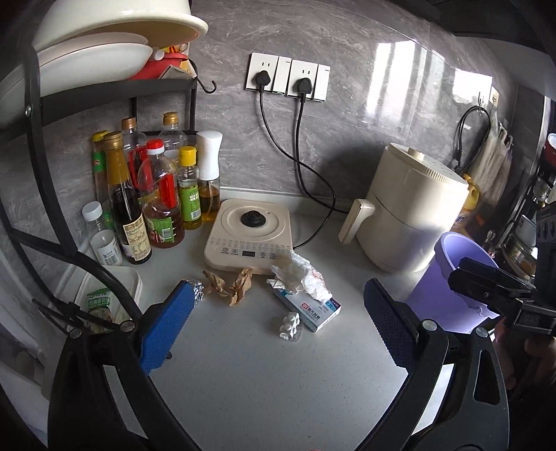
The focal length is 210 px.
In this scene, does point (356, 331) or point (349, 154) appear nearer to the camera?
point (356, 331)

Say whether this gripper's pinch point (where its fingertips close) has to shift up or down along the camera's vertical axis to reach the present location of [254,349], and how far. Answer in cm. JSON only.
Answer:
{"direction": "down", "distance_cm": 15.3}

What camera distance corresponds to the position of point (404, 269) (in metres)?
0.425

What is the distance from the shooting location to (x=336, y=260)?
0.459 m

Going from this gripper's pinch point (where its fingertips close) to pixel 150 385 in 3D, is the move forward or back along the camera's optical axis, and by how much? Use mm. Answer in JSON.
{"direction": "back", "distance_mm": 90}

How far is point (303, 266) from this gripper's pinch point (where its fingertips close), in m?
0.214

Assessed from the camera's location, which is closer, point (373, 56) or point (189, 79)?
point (189, 79)

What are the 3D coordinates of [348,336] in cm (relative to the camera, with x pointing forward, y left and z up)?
(31.1, -12.1, -19.2)

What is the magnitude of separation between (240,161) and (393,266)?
43.9cm

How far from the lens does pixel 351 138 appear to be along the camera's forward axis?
48.5 centimetres

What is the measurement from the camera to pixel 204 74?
0.367 metres

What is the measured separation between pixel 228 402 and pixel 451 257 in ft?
1.567

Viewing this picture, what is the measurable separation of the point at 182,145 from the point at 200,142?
0.130 feet

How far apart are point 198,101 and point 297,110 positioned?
22.8 cm

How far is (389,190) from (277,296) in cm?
30.6

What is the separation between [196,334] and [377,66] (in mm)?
660

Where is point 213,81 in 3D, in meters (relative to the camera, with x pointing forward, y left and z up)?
(0.354, 0.130, 0.288)

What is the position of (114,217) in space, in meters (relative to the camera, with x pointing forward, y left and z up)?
(0.289, 0.280, 0.009)

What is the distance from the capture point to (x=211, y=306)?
325 mm

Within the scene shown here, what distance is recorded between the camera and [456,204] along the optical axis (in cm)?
33.2

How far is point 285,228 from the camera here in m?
0.480

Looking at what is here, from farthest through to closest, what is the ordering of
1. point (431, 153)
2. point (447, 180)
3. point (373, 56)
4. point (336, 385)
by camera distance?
point (431, 153)
point (373, 56)
point (447, 180)
point (336, 385)

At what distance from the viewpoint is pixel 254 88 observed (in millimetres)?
397

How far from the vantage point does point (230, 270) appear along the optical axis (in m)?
0.374

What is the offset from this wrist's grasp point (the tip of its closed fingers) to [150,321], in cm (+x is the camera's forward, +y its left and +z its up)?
(-6.2, 5.1, -0.5)

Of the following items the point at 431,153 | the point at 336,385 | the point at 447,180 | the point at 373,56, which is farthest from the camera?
the point at 431,153
